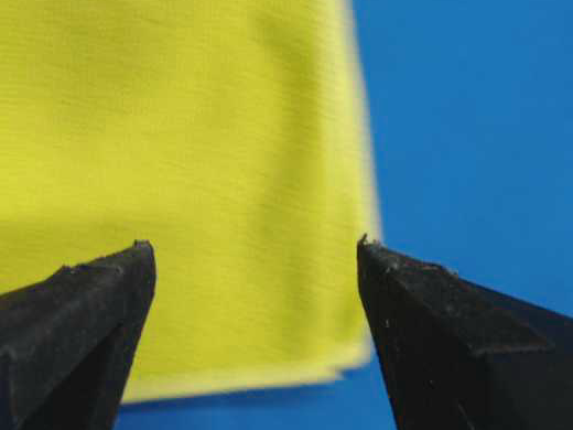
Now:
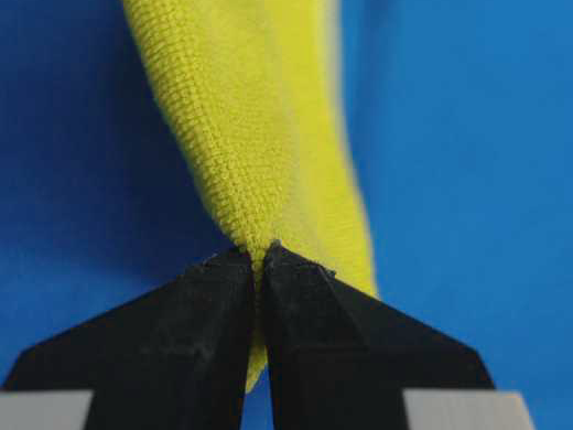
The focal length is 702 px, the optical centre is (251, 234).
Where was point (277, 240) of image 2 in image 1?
moved
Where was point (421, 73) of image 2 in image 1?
out of view
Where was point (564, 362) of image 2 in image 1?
[531, 287]
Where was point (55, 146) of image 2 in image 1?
out of view
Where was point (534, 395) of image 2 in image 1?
hidden
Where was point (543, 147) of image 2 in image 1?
[456, 14]
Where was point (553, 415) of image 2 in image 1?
hidden
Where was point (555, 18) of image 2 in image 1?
out of view
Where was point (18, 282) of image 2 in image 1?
out of view
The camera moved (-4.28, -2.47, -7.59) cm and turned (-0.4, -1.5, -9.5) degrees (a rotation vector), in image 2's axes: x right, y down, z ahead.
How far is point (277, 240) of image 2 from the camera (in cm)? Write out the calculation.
Same point in image 1: it moved, so can't triangulate
Estimated depth ≈ 15.6 cm
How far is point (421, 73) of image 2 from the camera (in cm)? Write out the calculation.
Same point in image 1: out of view, so can't triangulate
Estimated depth ≈ 30.4 cm
